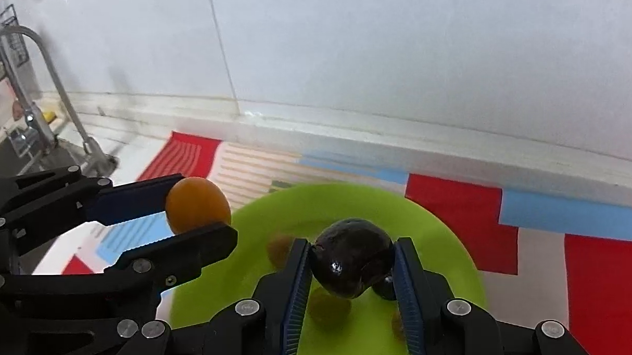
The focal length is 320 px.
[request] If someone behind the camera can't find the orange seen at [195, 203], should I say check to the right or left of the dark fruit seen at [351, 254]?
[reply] left
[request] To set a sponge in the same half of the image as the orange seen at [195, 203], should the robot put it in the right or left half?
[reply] left
